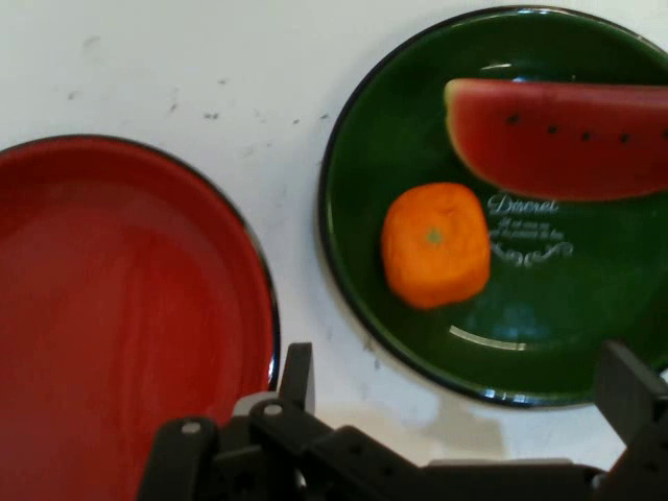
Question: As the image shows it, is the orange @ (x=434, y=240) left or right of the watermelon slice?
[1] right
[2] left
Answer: 2

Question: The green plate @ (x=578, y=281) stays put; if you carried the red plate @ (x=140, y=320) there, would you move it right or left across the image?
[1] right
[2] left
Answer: 1

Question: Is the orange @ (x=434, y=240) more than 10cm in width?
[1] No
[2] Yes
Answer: 1

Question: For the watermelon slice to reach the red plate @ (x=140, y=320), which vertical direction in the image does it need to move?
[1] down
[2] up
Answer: 1

